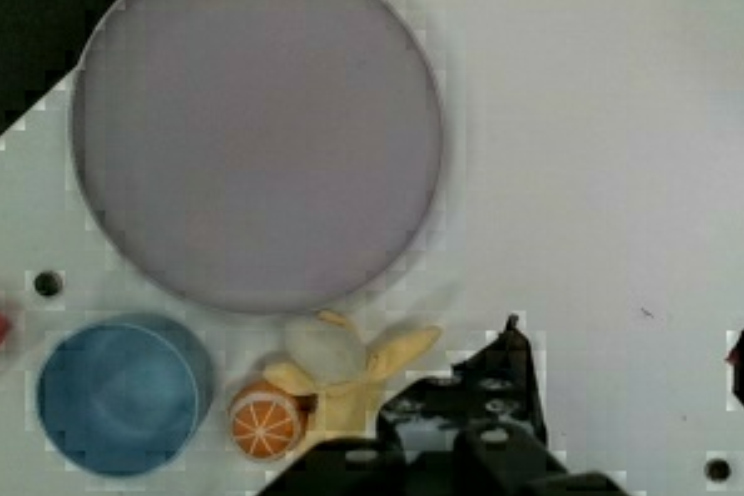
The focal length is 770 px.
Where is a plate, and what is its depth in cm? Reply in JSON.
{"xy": [256, 124], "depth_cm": 52.9}
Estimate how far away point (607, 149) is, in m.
0.534
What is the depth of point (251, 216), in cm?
52.9
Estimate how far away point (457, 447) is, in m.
0.108
